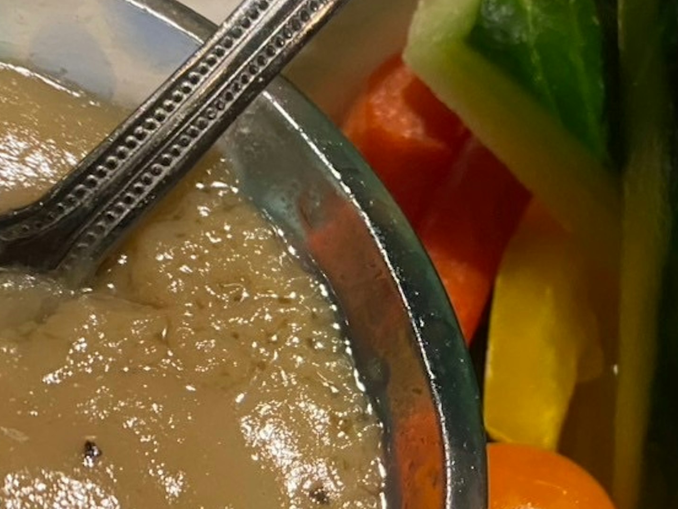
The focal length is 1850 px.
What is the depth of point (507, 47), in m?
0.219
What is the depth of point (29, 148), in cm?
19.6
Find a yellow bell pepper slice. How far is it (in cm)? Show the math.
Position in the image: (539, 334)
Endpoints: (526, 445), (551, 214)
Apparent size = sqrt((551 - 526)^2 + (445 - 214)^2) = 232 px
Real size: about 2.8 cm
Distance from the camera = focal length * real size / apparent size = 1850 * 2.8 / 232 = 22.3 cm
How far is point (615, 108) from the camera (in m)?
0.229
